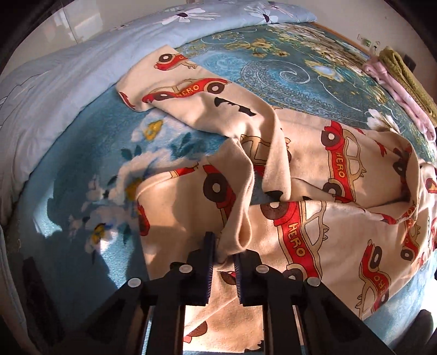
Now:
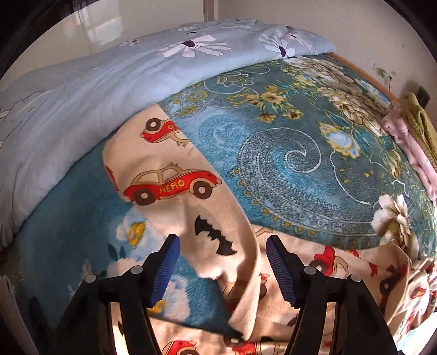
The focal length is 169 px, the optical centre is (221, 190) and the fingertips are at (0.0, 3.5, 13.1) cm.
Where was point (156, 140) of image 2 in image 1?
[169, 68]
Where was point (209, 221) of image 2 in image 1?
[226, 98]
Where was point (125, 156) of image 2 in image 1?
[140, 83]
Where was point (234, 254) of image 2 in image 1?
[254, 116]
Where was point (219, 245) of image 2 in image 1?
[239, 108]
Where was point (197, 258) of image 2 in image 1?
[221, 119]
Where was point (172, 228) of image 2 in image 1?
[192, 111]
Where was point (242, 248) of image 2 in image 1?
[260, 113]
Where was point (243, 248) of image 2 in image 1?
[260, 113]
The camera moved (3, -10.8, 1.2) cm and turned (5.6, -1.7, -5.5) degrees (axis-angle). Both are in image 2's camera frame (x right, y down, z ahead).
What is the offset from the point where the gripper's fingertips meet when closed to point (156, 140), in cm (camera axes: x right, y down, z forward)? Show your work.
In image 1: (169, 68)
Lens distortion: too large to triangulate
Depth by eye ≈ 20.0 cm
Right of the camera ≈ -8.3 cm
Down from the camera ≈ -6.5 cm
Offset = (right, down, depth) - fingertips = (-8.3, -6.5, 20.0) - (0.0, 3.5, 13.1) = (-8.3, -10.0, 6.9) cm
Is that point where the fingertips would close? no
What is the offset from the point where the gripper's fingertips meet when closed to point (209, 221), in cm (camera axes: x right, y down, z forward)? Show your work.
In image 1: (226, 98)
Lens distortion: too large to triangulate
Depth by eye ≈ 15.4 cm
Right of the camera = (x - centre x) · depth / focal length = (209 - 221) · 15.4 / 169 = -1.1 cm
Down from the camera = (y - centre y) · depth / focal length = (221 - 190) · 15.4 / 169 = 2.8 cm
Offset = (right, down, depth) - fingertips = (-1.1, 2.8, 15.4) - (0.0, 3.5, 13.1) = (-1.1, -0.7, 2.3) cm
Is that point where the fingertips would close? no
